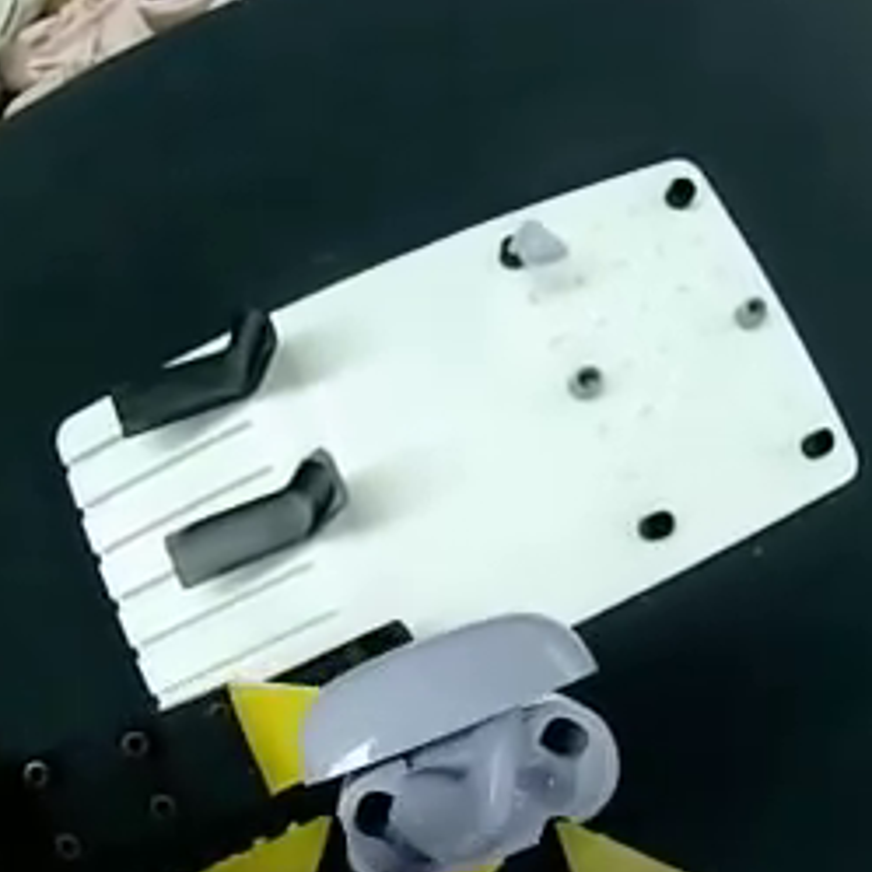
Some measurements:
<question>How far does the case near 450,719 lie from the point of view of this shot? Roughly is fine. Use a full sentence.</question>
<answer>Judging by eye, the case near 450,719 is 10 cm from the camera.</answer>
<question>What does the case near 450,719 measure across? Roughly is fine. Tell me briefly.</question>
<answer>The case near 450,719 is roughly 4 cm across.</answer>
